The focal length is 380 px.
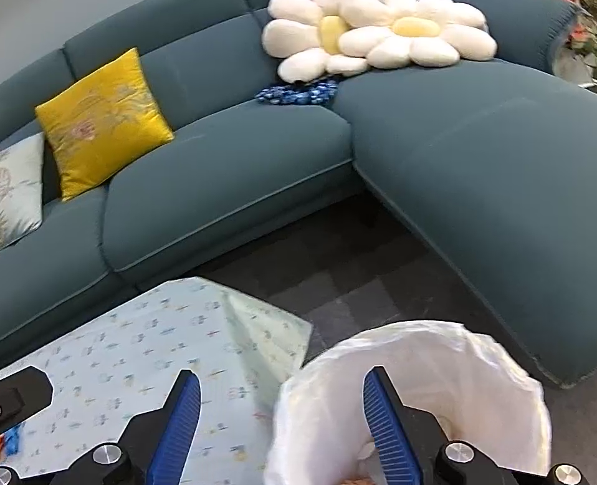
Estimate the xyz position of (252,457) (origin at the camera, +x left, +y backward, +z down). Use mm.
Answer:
(44, -334, 209)

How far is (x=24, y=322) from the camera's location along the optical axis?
2.781ft

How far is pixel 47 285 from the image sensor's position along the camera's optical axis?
0.859 meters

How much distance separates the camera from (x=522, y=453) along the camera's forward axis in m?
0.270

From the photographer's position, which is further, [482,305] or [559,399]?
[559,399]

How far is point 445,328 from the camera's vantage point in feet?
1.185

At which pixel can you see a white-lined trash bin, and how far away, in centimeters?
(498, 364), 32.1 centimeters

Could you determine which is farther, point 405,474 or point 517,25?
point 517,25

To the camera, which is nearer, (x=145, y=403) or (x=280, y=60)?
(x=145, y=403)

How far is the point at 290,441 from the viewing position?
0.306 meters

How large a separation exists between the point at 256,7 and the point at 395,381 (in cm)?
143.0

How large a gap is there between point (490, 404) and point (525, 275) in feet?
0.751

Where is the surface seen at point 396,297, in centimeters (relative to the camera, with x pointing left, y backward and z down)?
(-26.1, -99.6, 14.2)

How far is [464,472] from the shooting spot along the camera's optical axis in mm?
69

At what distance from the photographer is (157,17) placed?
1.207m

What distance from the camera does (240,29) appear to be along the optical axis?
50.83 inches

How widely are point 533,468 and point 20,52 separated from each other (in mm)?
1862

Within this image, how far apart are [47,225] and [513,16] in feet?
5.526
